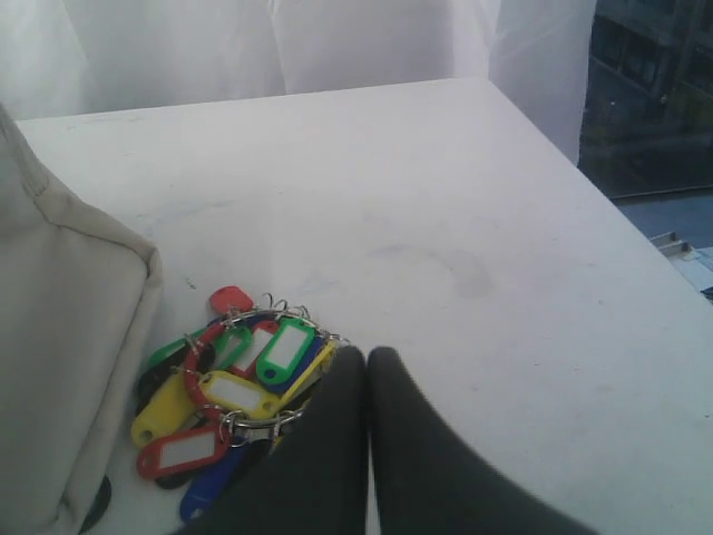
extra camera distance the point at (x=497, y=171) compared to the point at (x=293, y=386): 22.6 centimeters.
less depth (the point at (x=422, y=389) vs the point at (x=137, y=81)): The point at (x=422, y=389).
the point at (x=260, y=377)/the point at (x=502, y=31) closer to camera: The point at (x=260, y=377).
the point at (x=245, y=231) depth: 47.3 centimeters.
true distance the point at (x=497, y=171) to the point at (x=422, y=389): 28.9 centimeters.
